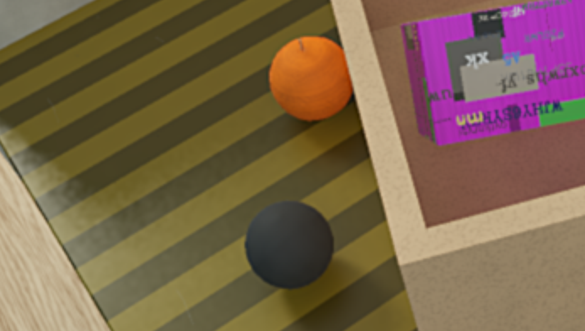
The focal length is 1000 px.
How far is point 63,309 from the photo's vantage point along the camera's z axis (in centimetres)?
151.5

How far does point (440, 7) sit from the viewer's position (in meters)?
0.789

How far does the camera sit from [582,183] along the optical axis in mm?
650

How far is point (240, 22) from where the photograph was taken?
0.848 m

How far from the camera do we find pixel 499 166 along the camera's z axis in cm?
67.8

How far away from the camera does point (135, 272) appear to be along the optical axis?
701mm

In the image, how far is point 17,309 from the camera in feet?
5.042

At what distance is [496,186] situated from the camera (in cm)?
66.7

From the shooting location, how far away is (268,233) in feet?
2.042
